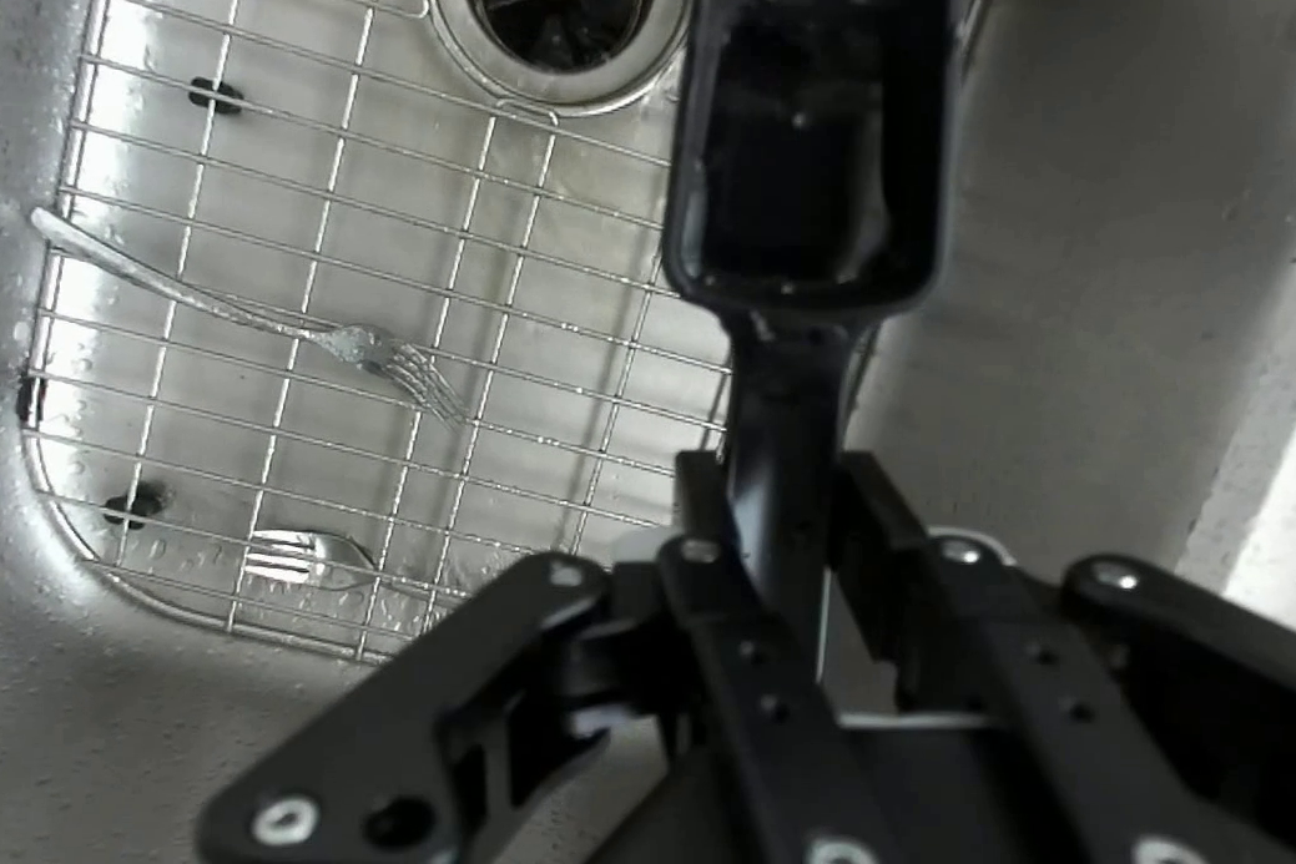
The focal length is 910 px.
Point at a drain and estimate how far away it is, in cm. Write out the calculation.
Position in the image: (559, 14)
Edge pixels: (479, 19), (643, 19)
Size in the image = 643 - 479 = 164 px
True size: about 7.6 cm
Depth = focal length * true size / size in the image = 910 * 7.6 / 164 = 42.2 cm
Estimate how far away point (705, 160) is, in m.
0.153
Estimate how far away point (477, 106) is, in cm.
39.9
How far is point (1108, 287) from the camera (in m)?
0.298
